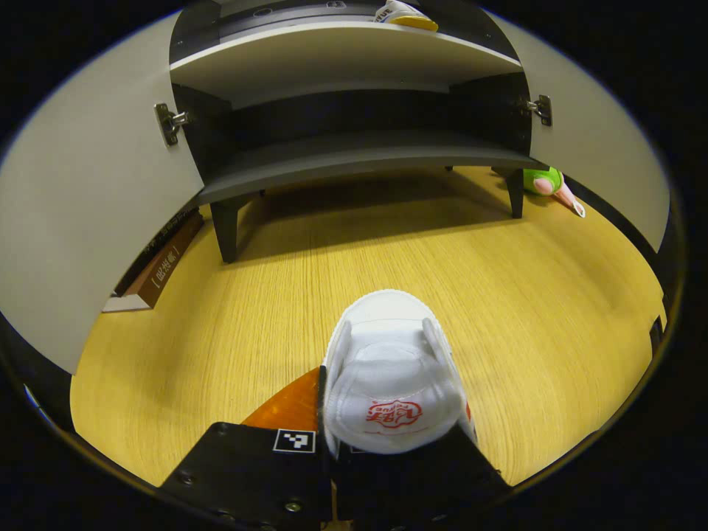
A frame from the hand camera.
1. is the camera less than 6.8 inches away from the spot at (276, 110)
True or false?
False
2. Work out which of the spot at (229, 314) and the spot at (526, 346) is closer to the camera.
The spot at (526, 346)
3. Looking at this photo, what's the depth of the yellow wood-grain desk at (533, 295)? No need to be exact.
About 8 inches
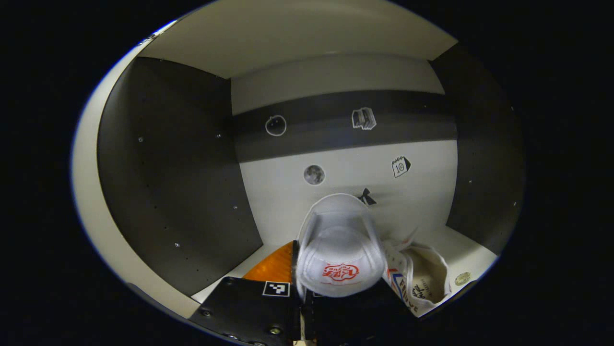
4. is the camera less than 4.7 inches away from the spot at (197, 204)
True or false?
False
5. Work out which of the spot at (181, 135) and the spot at (215, 246) is closer to the camera.
The spot at (181, 135)
6. Looking at this photo, what's the depth of the spot at (326, 169)? No need to be exact.
About 10 inches
